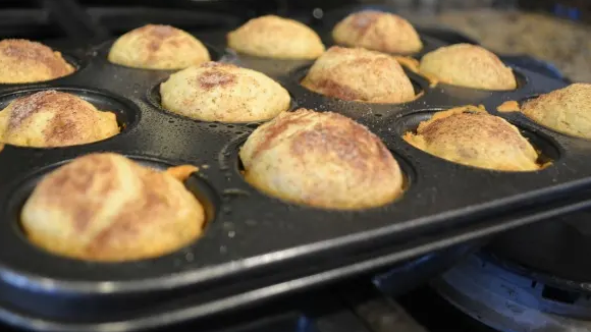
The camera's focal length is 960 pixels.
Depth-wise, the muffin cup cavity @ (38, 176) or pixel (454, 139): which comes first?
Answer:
The muffin cup cavity @ (38, 176)
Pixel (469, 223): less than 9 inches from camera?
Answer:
No
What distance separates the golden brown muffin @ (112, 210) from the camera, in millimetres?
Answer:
About 305 millimetres
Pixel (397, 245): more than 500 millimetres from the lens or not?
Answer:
No
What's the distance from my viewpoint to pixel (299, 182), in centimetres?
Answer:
About 33.8 centimetres
